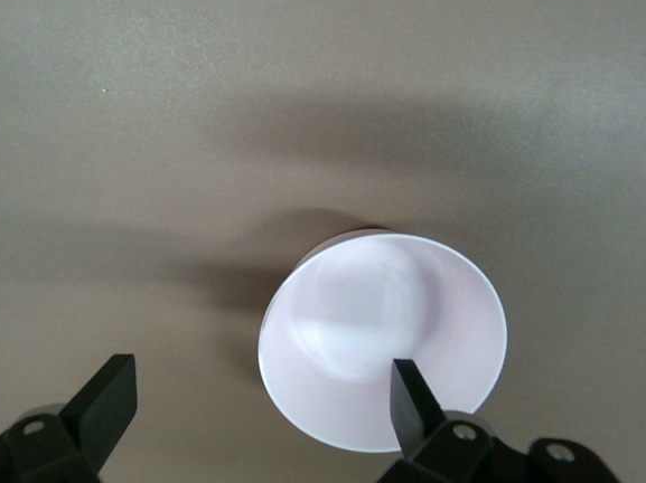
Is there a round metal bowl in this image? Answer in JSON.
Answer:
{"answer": false}
Give the pixel coordinates of a pink bowl. Answer in JSON.
Answer:
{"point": [383, 338]}
